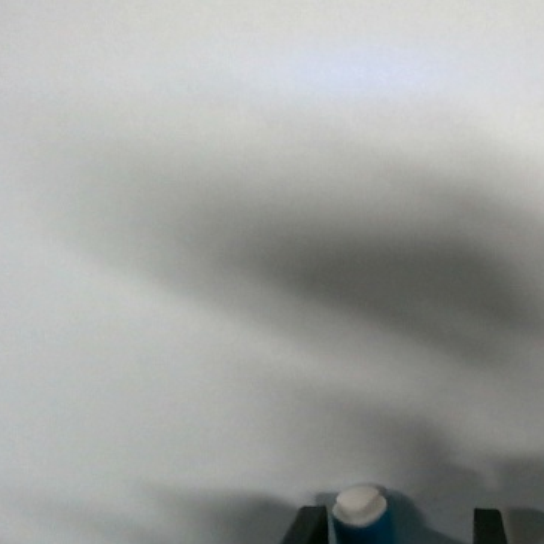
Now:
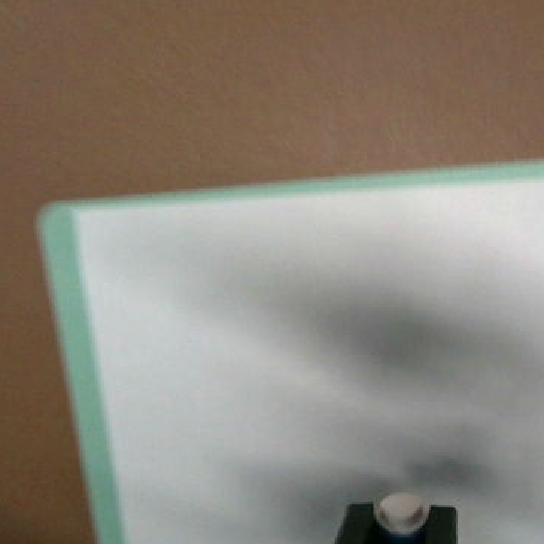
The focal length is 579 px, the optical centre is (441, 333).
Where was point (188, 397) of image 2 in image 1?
[29, 295]
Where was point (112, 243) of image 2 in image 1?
out of view
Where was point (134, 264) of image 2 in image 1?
out of view
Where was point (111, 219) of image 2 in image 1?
out of view
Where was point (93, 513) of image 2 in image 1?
out of view
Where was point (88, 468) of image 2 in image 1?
out of view
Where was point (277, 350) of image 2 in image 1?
[151, 221]
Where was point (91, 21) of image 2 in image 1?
out of view
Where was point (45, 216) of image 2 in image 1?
out of view
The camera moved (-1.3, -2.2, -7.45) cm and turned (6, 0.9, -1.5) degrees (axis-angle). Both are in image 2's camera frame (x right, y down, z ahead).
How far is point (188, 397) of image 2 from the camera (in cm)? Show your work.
Match in image 1: (29, 295)
Lens distortion: too large to triangulate
Depth by eye ≈ 22.5 cm
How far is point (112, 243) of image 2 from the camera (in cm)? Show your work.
Match in image 1: out of view, so can't triangulate
Depth by eye ≈ 21.7 cm
